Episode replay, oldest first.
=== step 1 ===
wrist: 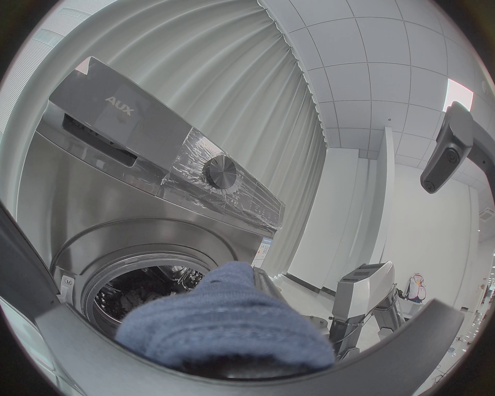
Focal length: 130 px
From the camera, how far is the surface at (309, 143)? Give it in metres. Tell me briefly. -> It's about 1.87 m away.
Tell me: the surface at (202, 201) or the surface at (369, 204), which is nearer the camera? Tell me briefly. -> Pretty sure it's the surface at (202, 201).
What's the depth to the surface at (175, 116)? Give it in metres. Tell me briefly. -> That's 0.17 m.
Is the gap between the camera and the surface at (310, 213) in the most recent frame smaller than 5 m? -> Yep.
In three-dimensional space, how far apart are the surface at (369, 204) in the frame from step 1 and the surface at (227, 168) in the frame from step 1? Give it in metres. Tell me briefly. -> Around 3.08 m, point to point.
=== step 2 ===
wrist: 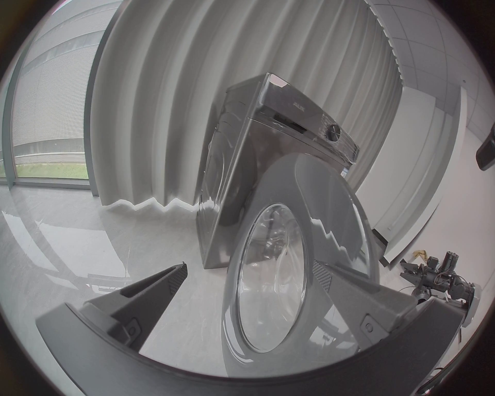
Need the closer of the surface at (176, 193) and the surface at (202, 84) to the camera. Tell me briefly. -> The surface at (202, 84) is closer to the camera.
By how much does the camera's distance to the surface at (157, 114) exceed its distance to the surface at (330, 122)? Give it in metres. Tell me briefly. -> Around 0.22 m deeper.
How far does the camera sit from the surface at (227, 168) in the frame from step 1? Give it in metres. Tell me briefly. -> The depth is 0.23 m.
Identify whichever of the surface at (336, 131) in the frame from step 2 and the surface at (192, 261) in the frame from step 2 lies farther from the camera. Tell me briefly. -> The surface at (192, 261) in the frame from step 2, it's more distant.
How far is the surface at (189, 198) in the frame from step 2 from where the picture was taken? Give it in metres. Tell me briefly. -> The depth is 0.94 m.
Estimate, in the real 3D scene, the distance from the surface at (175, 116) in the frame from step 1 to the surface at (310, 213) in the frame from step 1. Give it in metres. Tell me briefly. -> 2.75 m
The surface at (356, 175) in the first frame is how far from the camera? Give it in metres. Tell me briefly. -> Maybe 2.27 m.
